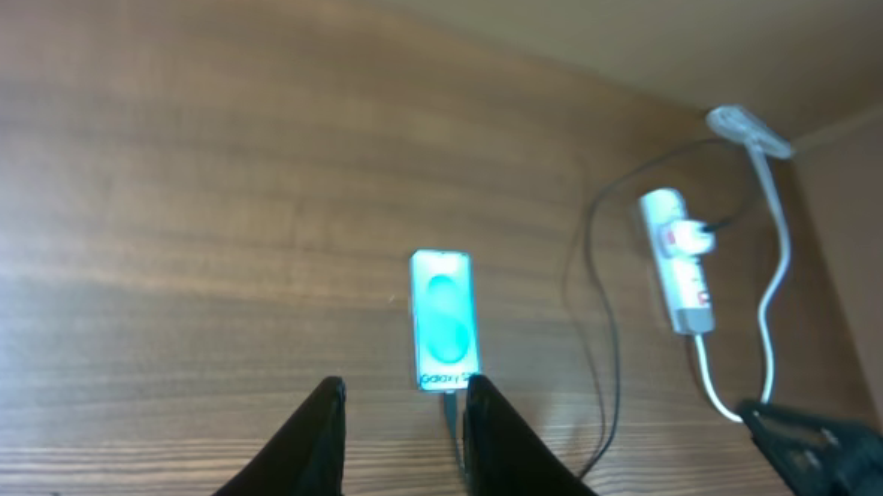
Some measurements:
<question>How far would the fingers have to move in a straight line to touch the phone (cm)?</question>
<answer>42.4 cm.</answer>
